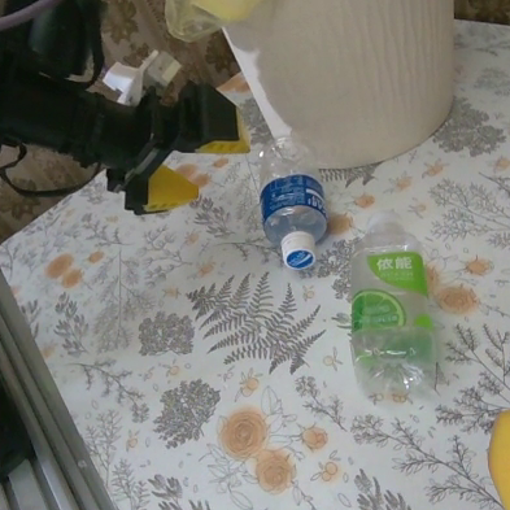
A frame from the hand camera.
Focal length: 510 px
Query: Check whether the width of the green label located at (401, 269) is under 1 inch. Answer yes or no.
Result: no
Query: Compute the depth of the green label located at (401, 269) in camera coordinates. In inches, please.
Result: 15.2
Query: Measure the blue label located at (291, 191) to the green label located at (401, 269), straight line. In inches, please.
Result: 5.6
